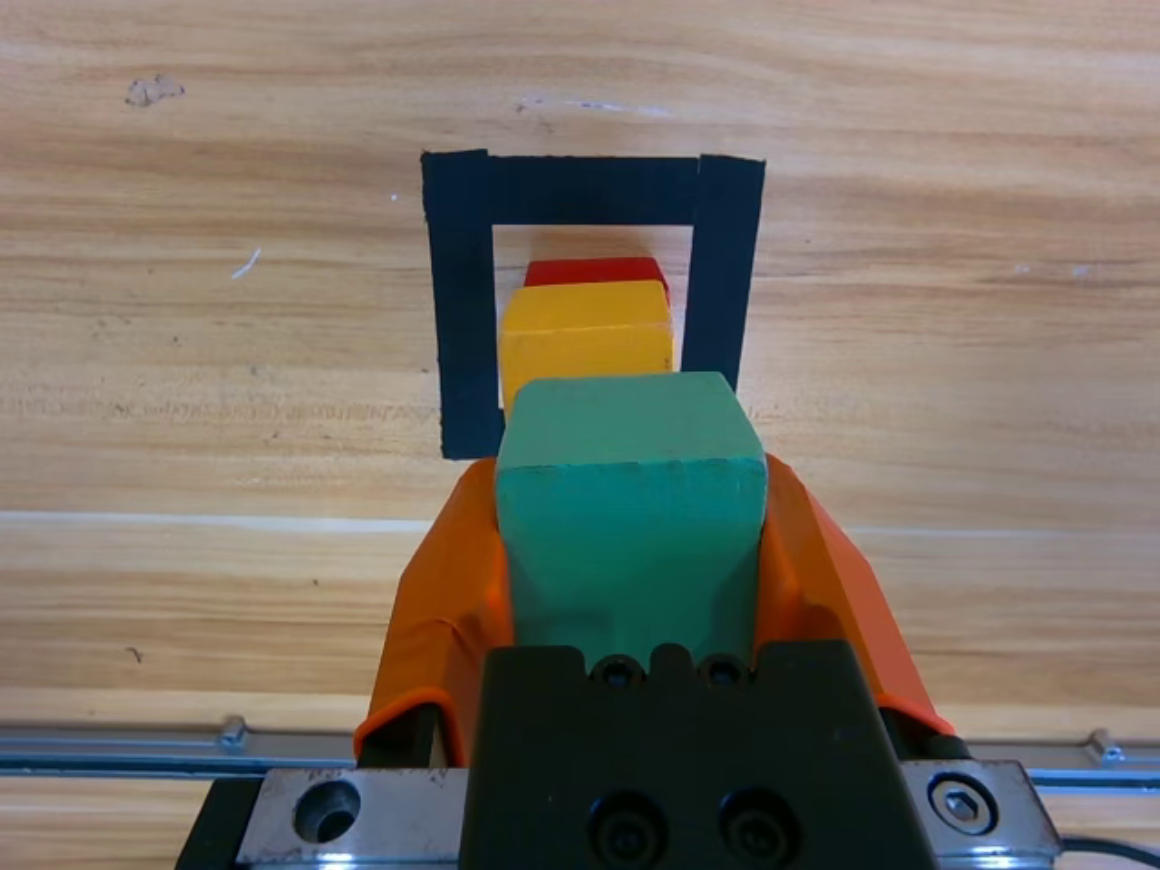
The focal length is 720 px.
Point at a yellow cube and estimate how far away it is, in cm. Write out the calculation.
Pixel: (609, 327)
Edge pixels: (499, 351), (672, 335)
Size in pixels = √((672 − 499)² + (351 − 335)²) = 174 px
Real size ≈ 3.8 cm
Distance = focal length × real size ÷ size in pixels = 720 × 3.8 ÷ 174 = 15.7 cm
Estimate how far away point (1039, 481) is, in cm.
26.0
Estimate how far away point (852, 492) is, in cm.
26.3
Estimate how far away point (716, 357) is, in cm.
23.9
